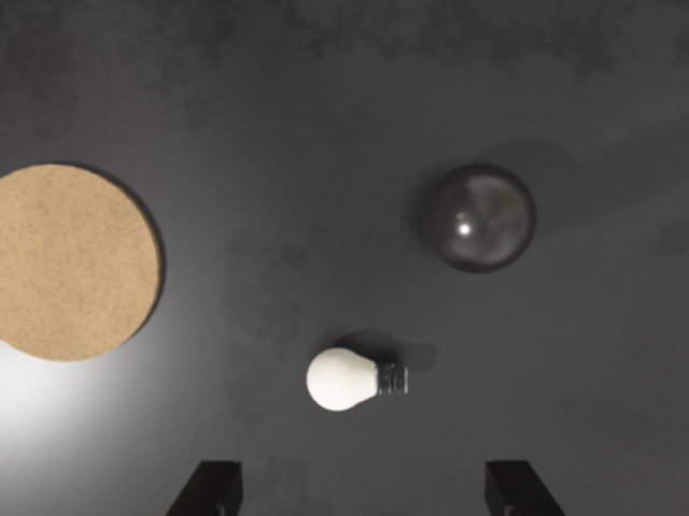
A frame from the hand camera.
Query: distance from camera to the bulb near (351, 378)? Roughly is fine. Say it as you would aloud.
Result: Twenty-two centimetres.
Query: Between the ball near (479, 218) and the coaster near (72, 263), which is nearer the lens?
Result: The ball.
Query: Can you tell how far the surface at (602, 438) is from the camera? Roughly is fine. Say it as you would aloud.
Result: Twenty-five centimetres.
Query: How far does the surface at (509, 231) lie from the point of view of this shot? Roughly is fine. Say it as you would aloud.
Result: Nineteen centimetres.
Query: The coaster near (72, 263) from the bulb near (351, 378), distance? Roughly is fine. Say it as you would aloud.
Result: Fourteen centimetres.
